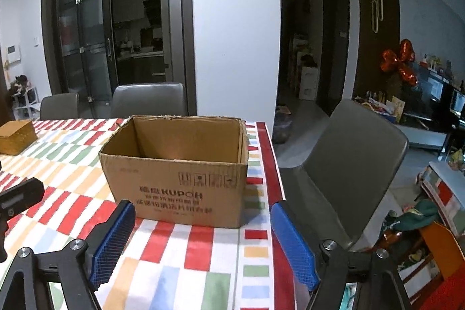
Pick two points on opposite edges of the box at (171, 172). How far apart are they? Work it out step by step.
Real span ≈ 20.1 cm
Edges: (167, 221), (177, 117)
Span in the image = √((177 − 167)² + (221 − 117)²) = 104 px
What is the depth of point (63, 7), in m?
1.326
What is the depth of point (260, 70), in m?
1.335
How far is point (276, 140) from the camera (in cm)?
197.8
